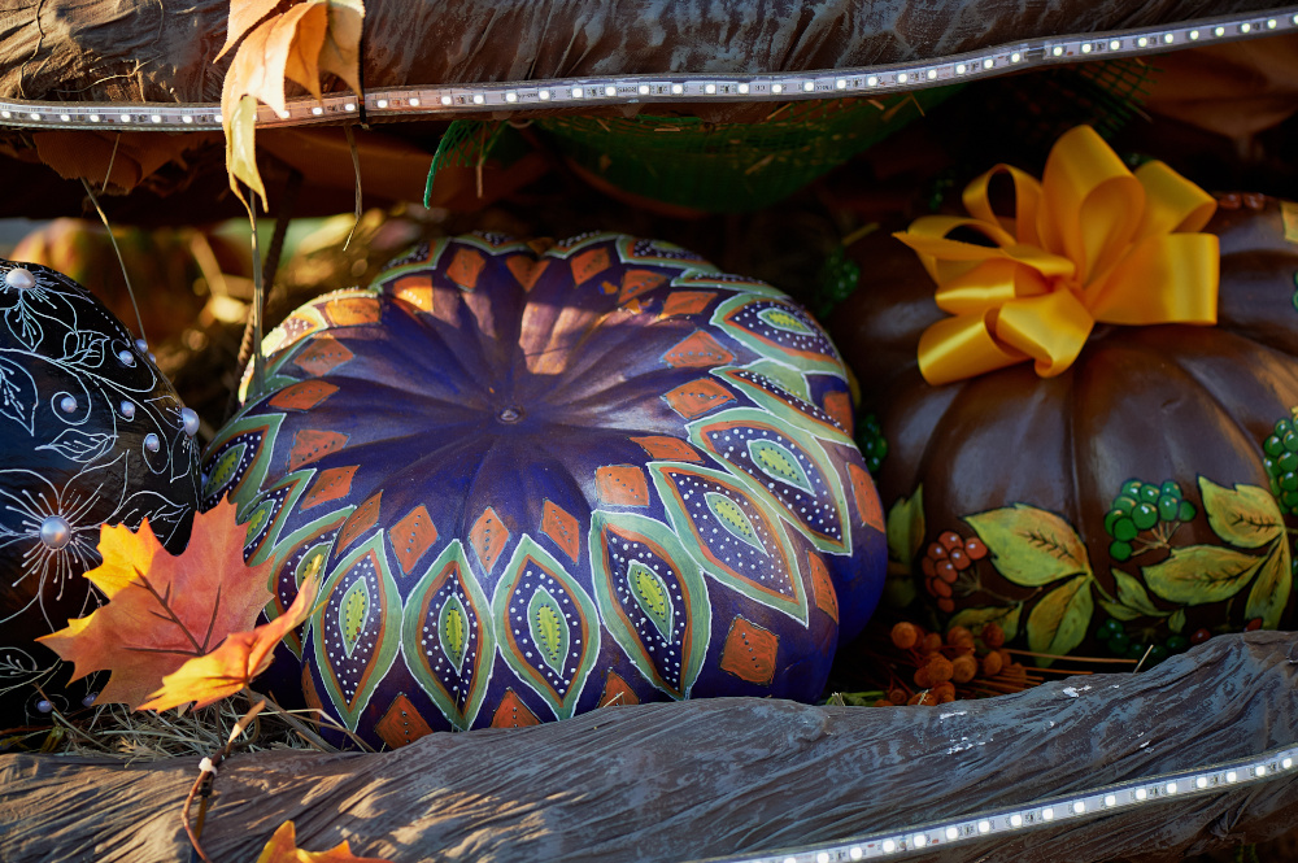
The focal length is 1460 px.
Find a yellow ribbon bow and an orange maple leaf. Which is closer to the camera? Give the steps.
Yellow ribbon bow: at (1066, 261), depth ≈ 78.9 cm
Orange maple leaf: at (162, 605), depth ≈ 58.4 cm
Compare the depths: 58.4 < 78.9
Closer: orange maple leaf
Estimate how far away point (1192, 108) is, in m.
0.842
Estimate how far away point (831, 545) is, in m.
0.714
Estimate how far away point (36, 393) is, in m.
0.643
